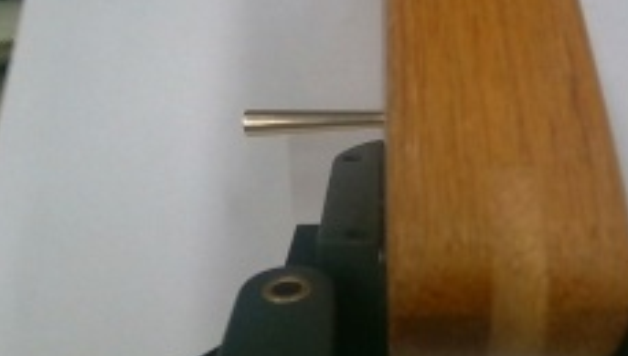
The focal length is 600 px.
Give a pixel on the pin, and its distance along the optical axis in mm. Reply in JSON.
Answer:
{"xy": [308, 119], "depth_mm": 200}

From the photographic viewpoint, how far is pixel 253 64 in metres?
0.216

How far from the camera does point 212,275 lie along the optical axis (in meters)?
0.185

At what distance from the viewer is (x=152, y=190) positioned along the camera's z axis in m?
0.201

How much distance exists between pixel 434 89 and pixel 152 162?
0.505 feet

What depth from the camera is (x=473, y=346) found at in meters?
0.062

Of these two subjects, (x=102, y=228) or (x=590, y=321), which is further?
(x=102, y=228)

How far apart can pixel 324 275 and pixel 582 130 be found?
0.118 ft

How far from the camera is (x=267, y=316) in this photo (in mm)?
70

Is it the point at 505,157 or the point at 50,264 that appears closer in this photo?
the point at 505,157

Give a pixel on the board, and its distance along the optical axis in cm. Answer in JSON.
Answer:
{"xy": [492, 94], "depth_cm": 6.5}

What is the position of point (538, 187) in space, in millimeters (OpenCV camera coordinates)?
(24, 1, 61)

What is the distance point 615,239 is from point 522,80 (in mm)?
20

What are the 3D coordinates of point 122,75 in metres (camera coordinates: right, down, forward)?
(-0.068, -0.037, 0.223)

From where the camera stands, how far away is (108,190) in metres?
0.203

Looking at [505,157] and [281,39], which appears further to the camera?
[281,39]

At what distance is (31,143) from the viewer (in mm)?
216

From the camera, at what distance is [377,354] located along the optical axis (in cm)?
7.5

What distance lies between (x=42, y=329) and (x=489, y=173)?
0.163 metres
